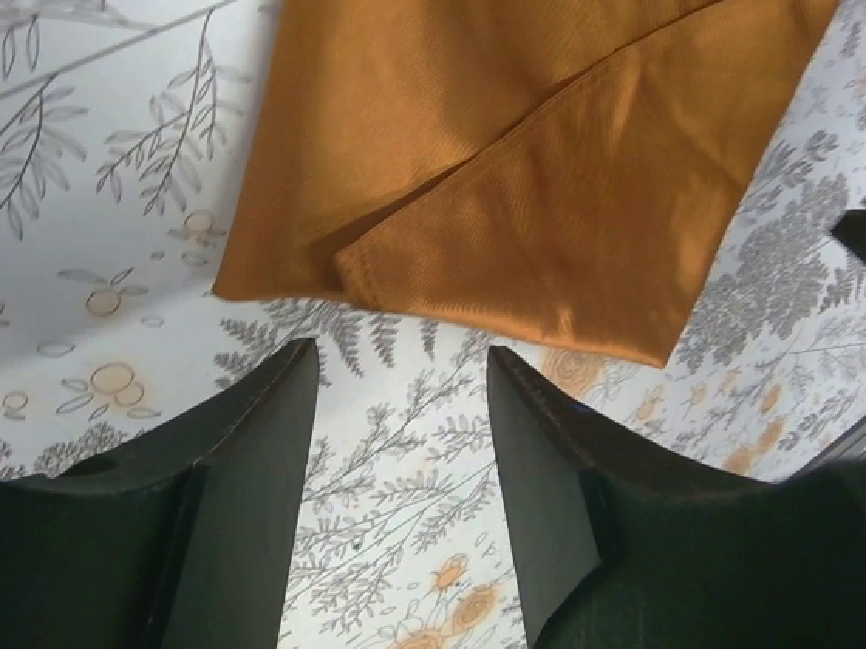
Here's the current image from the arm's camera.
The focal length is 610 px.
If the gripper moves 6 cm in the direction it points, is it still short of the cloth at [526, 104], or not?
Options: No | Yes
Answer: Yes
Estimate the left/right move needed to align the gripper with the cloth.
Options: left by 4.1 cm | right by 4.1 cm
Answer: right by 4.1 cm
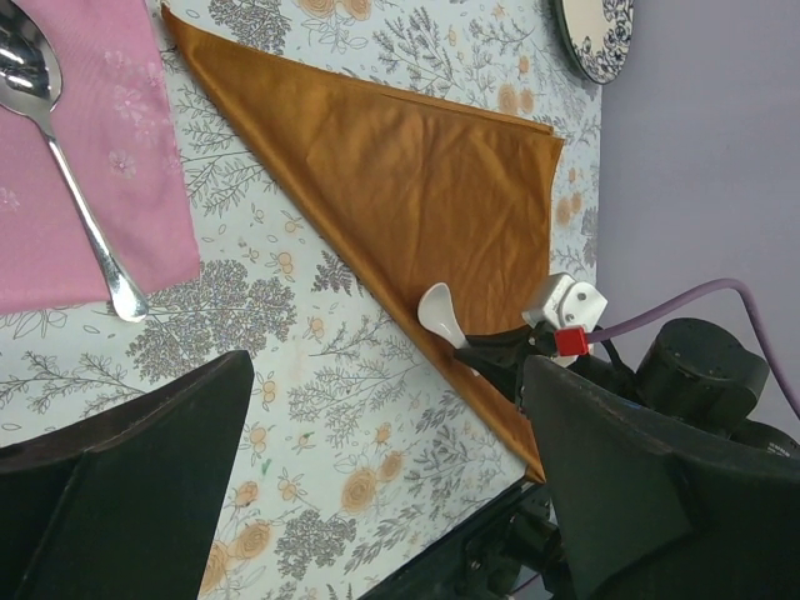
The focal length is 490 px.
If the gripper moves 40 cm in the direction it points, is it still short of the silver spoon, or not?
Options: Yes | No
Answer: No
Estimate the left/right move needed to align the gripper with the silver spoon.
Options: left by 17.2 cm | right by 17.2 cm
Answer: left by 17.2 cm
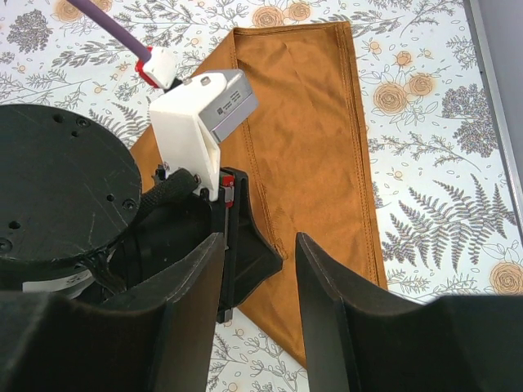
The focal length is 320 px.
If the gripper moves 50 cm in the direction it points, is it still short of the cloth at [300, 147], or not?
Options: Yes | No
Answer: No
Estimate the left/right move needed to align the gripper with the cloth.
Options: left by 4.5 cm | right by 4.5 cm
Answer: right by 4.5 cm
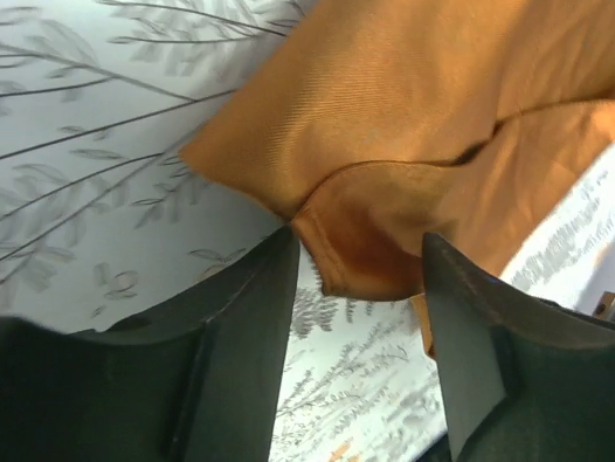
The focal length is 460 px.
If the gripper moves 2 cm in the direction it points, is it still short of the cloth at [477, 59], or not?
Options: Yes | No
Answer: Yes
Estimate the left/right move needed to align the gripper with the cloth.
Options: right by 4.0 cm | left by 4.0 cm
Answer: right by 4.0 cm
